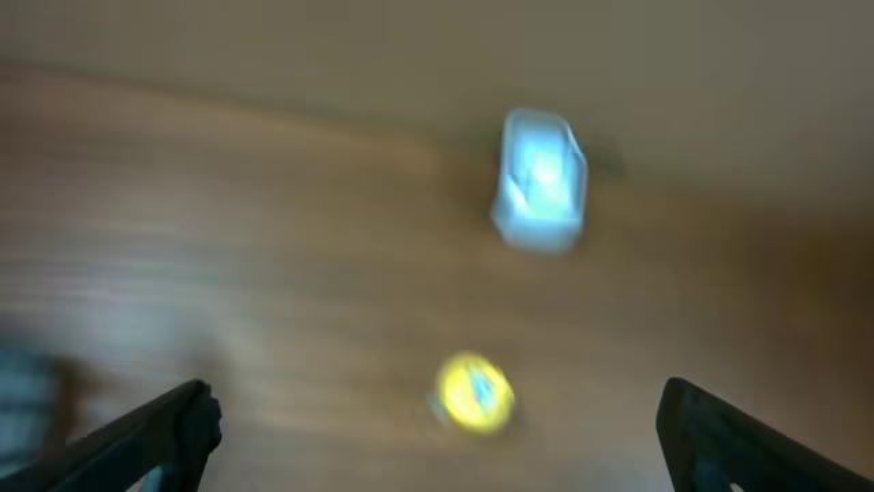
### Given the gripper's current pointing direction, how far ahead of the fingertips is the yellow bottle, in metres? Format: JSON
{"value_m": 0.222}

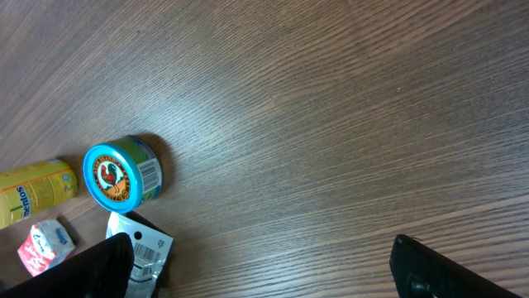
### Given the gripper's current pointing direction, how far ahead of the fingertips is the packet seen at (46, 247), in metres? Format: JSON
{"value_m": 0.182}

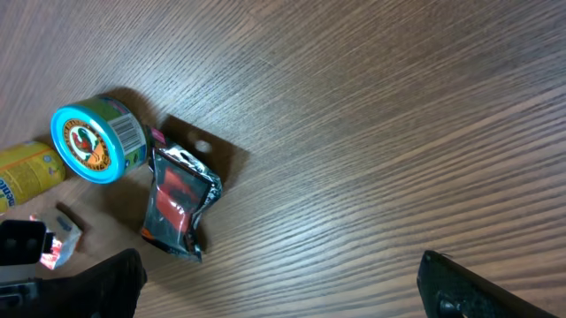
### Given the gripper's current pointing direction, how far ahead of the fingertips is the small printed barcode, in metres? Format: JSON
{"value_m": 0.153}

